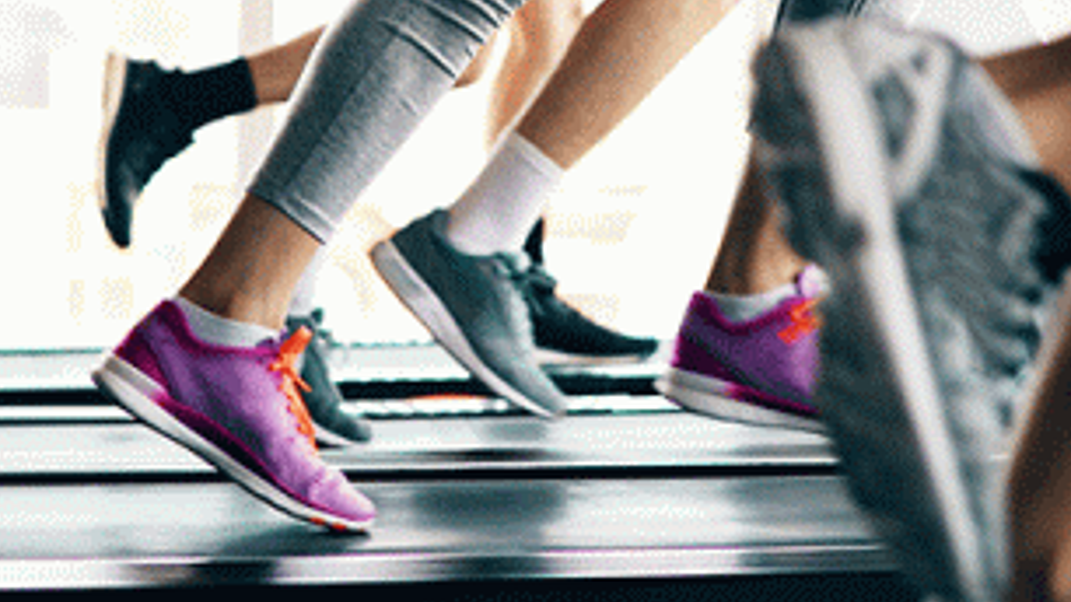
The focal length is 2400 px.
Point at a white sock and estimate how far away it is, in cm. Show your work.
Pixel: (502, 201)
Edge pixels: (463, 250), (540, 152)
Span in pixels = √((540 - 463)² + (250 - 152)²) = 125 px
Actual span ≈ 14.0 cm
Distance = focal length × actual span / span in pixels = 2400 × 14.0 / 125 = 268.8 cm
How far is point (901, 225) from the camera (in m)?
1.39
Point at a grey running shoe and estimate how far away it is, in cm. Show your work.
Pixel: (470, 309)
Edge pixels: (400, 232), (558, 414)
Span in pixels = √((558 - 400)² + (414 - 232)²) = 241 px
Actual span ≈ 25.9 cm
Distance = focal length × actual span / span in pixels = 2400 × 25.9 / 241 = 257.9 cm
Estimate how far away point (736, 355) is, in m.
2.19
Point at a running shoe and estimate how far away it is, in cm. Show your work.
Pixel: (232, 414)
Edge pixels: (127, 337), (372, 519)
Span in pixels = √((372 - 127)² + (519 - 337)²) = 305 px
Actual span ≈ 25.5 cm
Distance = focal length × actual span / span in pixels = 2400 × 25.5 / 305 = 200.7 cm
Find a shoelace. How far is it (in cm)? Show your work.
Pixel: (295, 383)
Edge pixels: (288, 337), (309, 449)
Span in pixels = √((309 - 288)² + (449 - 337)²) = 114 px
Actual span ≈ 9.8 cm
Distance = focal length × actual span / span in pixels = 2400 × 9.8 / 114 = 206.3 cm
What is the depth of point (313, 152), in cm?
203.9
